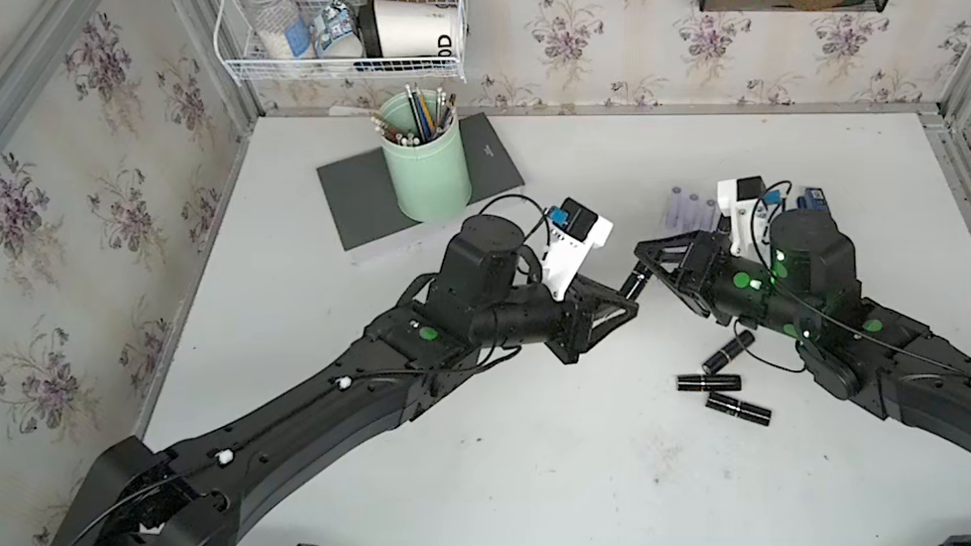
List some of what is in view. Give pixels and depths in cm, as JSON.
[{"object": "green pen cup", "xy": [424, 142], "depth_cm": 92.0}, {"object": "white black cylinder", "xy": [389, 28], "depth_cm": 94.0}, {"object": "clear plastic bottle", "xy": [268, 17], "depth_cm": 92.8}]
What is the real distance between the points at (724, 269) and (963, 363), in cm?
21.8
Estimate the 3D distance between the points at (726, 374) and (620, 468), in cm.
17.7
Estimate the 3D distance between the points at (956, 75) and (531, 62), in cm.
70.4
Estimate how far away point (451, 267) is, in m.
0.62
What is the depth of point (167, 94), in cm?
103.9
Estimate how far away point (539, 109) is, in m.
1.26
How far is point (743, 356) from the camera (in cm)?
94.6
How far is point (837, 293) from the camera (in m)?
0.62
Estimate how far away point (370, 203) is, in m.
1.06
